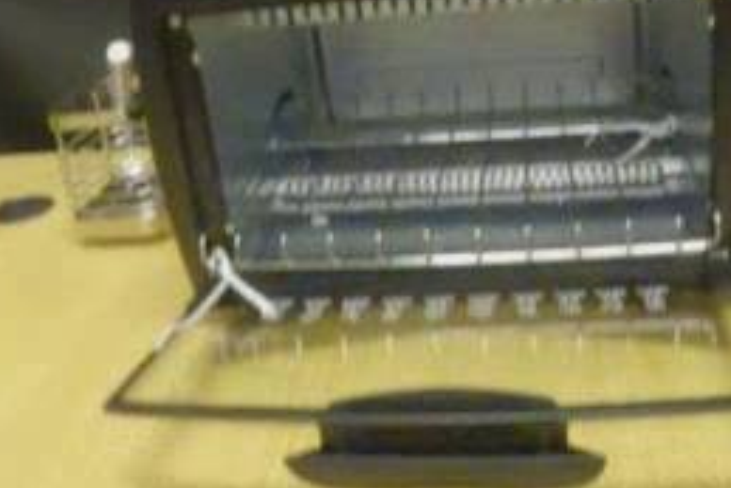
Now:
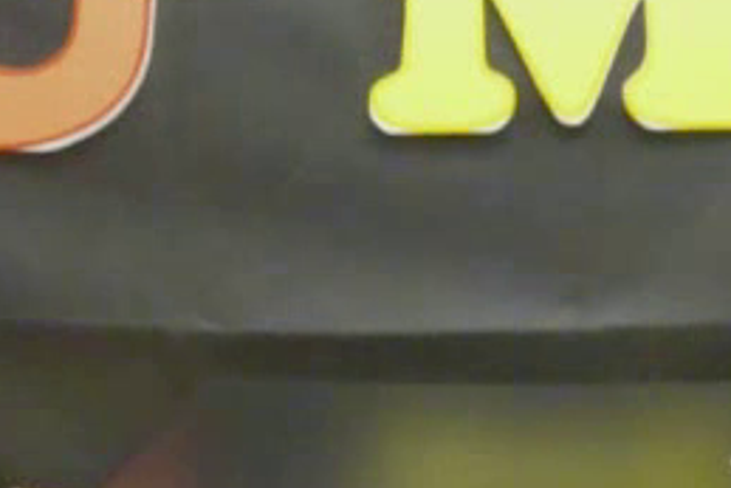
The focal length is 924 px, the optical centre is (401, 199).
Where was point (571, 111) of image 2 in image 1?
out of view
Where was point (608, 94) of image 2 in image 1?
out of view
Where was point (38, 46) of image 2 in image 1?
out of view
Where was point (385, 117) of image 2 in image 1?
out of view
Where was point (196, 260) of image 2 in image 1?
out of view
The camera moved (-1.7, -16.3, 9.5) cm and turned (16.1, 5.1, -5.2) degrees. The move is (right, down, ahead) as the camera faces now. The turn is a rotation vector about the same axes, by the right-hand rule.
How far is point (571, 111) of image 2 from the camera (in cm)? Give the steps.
In image 1: out of view, so can't triangulate
Estimated depth ≈ 72.4 cm
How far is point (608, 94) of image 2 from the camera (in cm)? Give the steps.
In image 1: out of view, so can't triangulate
Estimated depth ≈ 72.6 cm
